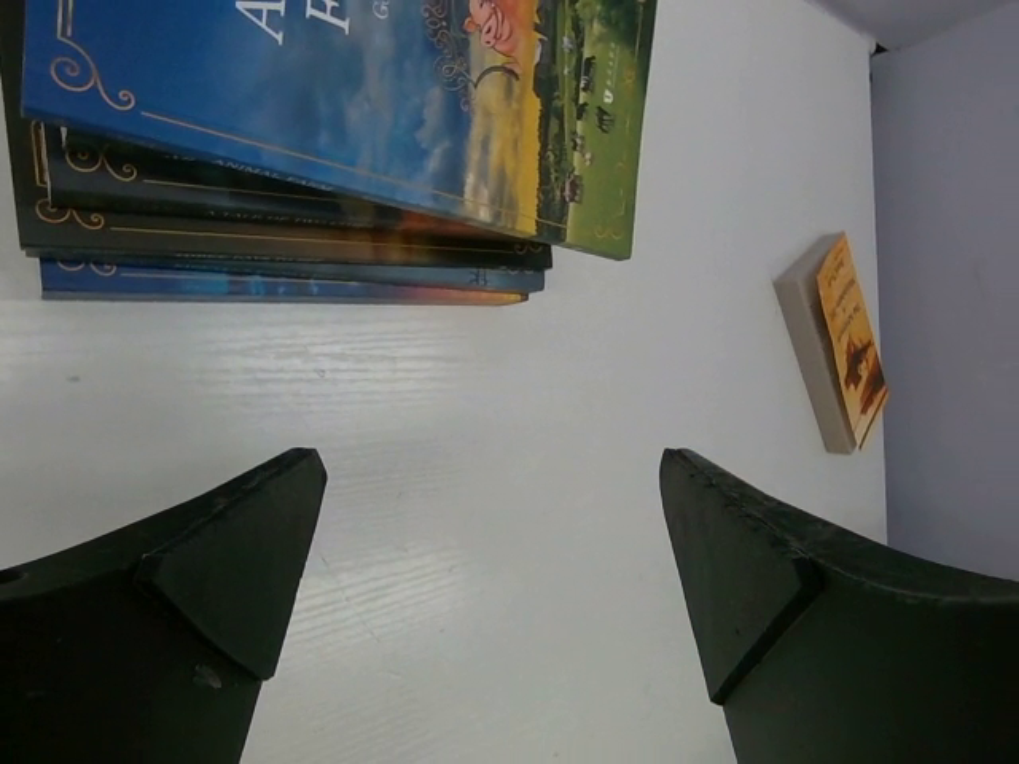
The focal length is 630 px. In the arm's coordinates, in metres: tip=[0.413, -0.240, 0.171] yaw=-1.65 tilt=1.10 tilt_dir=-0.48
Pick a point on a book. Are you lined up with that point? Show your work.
Book: at (489, 115)
Spot straight below the gripper: (284, 448)
Offset right in the image: about 0.035 m
Offset up in the image: about 0.118 m
Image right, in the arm's axes = (cos(yaw), sin(yaw)) = (cos(-1.65), sin(-1.65)) = (-0.079, -0.997)
Image up, in the arm's axes = (-sin(yaw), cos(yaw)) = (0.997, -0.079)
Move = offset right * image right + offset up * image up = 0.035 * (-0.079, -0.997) + 0.118 * (0.997, -0.079) = (0.115, -0.044) m
Goal = tip + move = (0.413, -0.240) + (0.115, -0.044) = (0.528, -0.284) m
Length of the move = sqrt(0.115^2 + (-0.044)^2) = 0.123 m
Lined up (within 0.02 m)? 0.123 >= 0.02, so no
